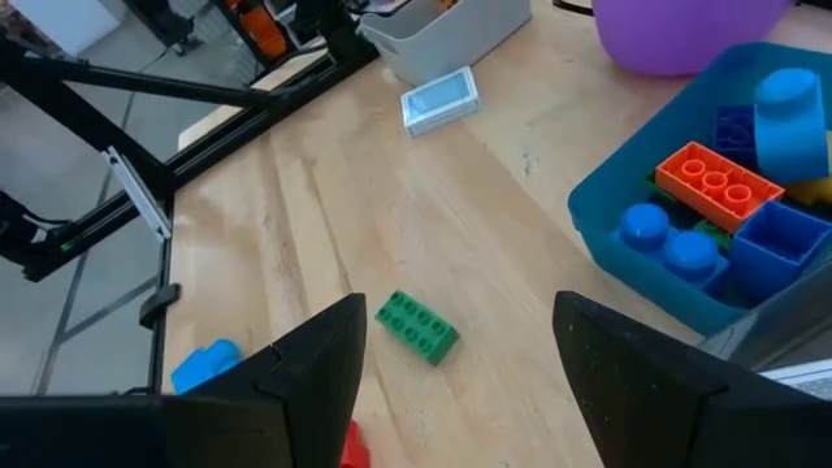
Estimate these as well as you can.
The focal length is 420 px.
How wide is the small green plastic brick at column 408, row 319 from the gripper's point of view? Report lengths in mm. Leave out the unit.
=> 31
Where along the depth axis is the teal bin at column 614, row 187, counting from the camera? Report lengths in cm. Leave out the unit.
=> 29.8
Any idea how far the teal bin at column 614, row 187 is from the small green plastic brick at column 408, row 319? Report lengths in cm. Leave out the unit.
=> 18.2
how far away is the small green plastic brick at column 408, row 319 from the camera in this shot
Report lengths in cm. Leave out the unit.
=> 33.4
